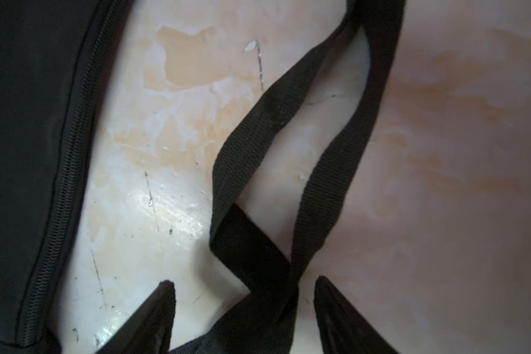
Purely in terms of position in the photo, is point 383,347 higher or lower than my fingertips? Lower
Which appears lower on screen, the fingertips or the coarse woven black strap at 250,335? The coarse woven black strap at 250,335
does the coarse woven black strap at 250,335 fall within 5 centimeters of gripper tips Yes
